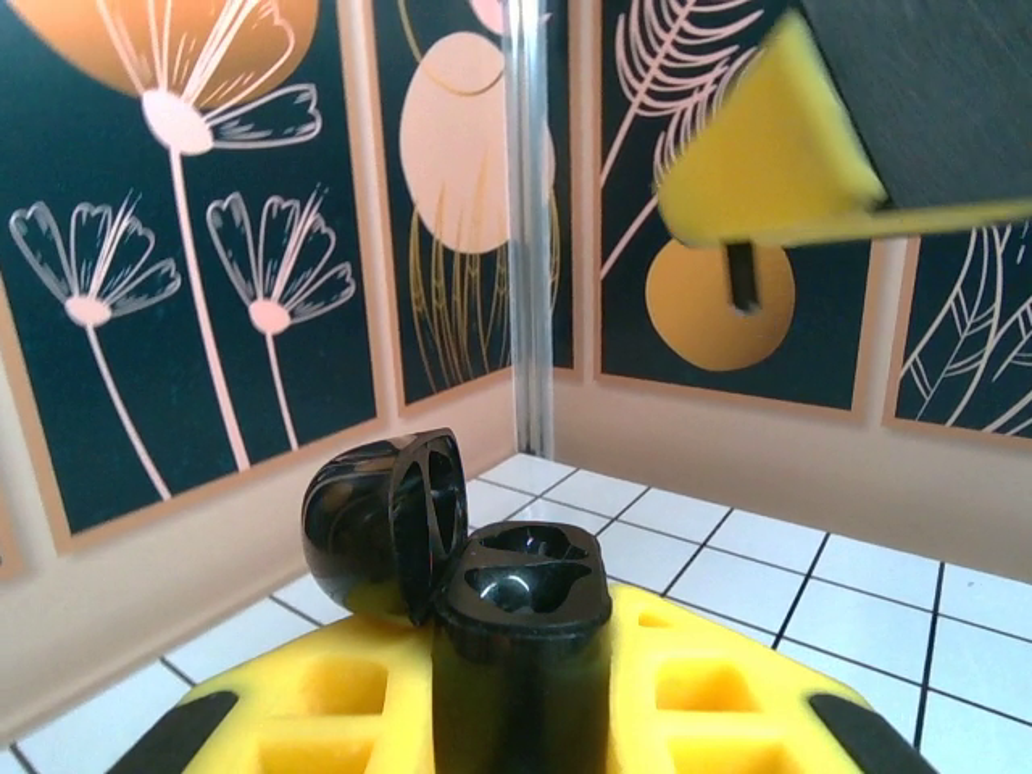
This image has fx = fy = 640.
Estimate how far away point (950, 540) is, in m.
0.66
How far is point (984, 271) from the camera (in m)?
0.59
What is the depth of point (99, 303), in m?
0.47
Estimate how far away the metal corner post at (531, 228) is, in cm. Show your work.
True size ~ 5.4 cm
Edge pixels: (509, 229), (549, 228)
Apparent size = sqrt((549 - 509)**2 + (229 - 228)**2) = 40 px
Distance = focal length * true size / apparent size = 640 * 5.4 / 40 = 86.4 cm
